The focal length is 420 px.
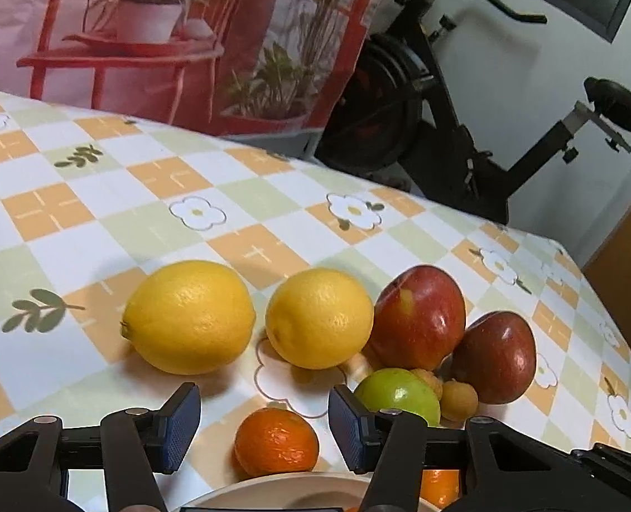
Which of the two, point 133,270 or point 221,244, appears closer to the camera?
point 133,270

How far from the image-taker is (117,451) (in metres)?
0.075

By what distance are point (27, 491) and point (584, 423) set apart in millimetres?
395

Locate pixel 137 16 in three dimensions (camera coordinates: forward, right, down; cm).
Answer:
(62.9, -30.8, -45.4)

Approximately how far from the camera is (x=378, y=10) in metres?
1.198

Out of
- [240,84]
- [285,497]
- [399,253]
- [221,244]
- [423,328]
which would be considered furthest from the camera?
[240,84]

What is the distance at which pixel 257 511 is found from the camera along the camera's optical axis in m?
0.059

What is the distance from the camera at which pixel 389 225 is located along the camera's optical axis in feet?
1.319

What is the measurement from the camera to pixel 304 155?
136.8 cm

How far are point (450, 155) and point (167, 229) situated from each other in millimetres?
1083

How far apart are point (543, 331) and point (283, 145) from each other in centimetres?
101.3

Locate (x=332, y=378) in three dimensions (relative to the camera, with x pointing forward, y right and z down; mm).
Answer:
(237, 11, 71)

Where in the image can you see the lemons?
(190, 317)

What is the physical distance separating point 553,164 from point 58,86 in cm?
141.8

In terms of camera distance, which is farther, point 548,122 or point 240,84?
point 548,122

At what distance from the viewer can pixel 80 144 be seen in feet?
1.059

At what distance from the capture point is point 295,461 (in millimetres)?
162

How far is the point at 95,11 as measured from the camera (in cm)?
56.1
